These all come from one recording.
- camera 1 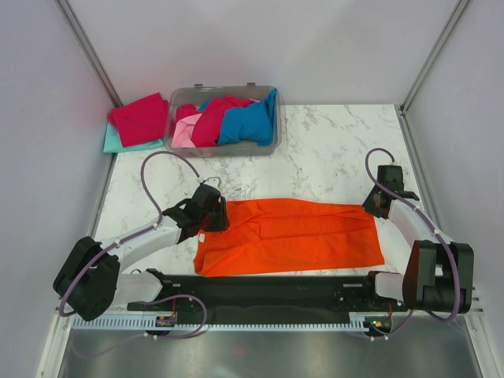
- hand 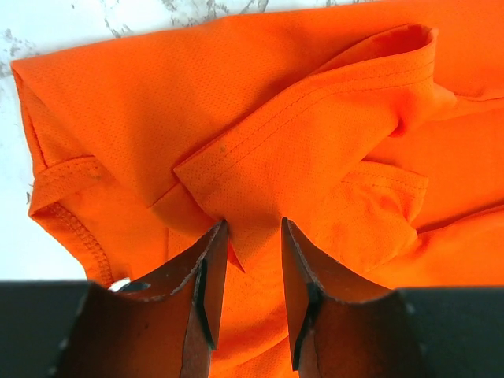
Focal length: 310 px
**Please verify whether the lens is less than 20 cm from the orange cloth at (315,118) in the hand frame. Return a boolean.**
True

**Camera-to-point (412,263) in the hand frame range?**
20.9 cm.

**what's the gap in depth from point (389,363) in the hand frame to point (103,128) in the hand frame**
9.2 cm.

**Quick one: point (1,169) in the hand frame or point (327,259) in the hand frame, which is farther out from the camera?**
Point (1,169) in the hand frame.

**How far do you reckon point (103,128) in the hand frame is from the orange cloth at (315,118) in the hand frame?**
9.5 cm.

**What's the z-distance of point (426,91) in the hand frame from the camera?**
14.6 cm.

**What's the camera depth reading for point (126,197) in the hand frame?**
15.5 cm.

